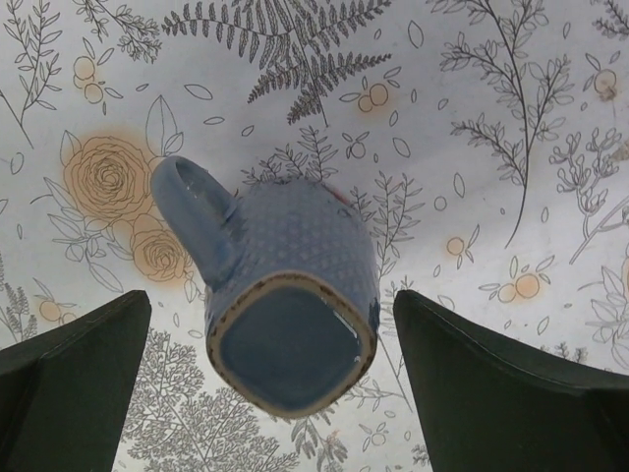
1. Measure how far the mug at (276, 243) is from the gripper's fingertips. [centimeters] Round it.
~3 centimetres
